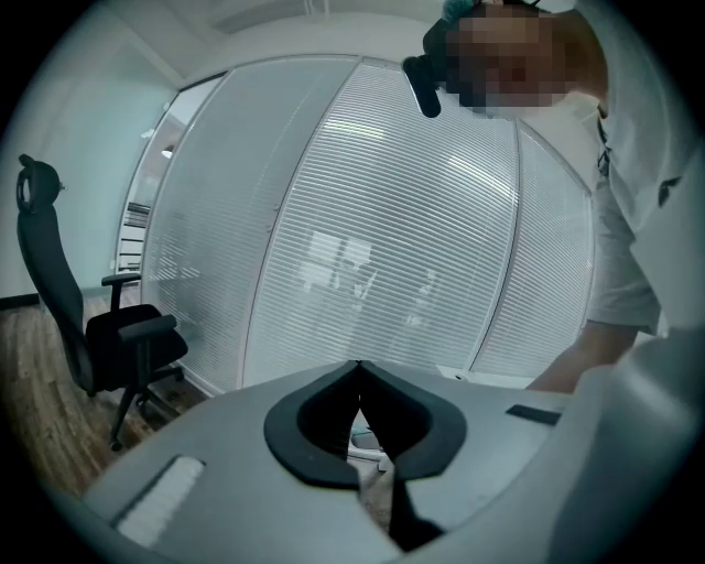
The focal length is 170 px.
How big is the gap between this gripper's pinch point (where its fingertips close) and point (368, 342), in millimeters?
633

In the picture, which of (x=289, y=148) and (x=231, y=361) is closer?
(x=289, y=148)

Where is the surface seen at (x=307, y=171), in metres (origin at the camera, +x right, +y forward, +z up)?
(-0.207, 0.658, 0.498)

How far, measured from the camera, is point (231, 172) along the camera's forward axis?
65.7 centimetres

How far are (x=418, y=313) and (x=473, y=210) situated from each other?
0.55 m

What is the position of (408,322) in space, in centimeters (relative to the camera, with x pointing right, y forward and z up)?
(23.6, 69.0, -18.0)

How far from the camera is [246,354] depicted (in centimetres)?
71.8

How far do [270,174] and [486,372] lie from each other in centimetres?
149.5

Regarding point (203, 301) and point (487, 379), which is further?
point (203, 301)

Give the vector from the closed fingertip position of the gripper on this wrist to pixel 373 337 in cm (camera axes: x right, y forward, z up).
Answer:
(8.1, 59.0, -19.5)

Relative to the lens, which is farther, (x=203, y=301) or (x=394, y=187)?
(x=203, y=301)

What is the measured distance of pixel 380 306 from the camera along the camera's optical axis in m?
0.69

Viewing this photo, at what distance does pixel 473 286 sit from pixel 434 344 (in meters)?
0.32

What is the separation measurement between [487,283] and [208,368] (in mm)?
1582

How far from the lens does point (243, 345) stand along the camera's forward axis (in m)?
0.70

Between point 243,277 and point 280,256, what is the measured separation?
0.21 metres

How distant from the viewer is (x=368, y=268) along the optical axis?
68.1cm

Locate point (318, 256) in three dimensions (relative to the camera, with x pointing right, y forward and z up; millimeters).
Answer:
(-147, 686, 105)

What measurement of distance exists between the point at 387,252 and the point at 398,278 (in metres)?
0.12

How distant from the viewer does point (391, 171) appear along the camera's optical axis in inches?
25.43

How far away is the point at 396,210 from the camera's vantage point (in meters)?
0.66

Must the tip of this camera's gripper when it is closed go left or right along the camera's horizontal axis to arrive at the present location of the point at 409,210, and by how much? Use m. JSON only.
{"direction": "right", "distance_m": 0.229}

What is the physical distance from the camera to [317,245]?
26.89 inches

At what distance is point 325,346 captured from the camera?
0.71 metres

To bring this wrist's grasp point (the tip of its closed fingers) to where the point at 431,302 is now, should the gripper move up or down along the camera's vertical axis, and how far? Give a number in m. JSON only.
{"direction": "down", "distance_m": 0.040}
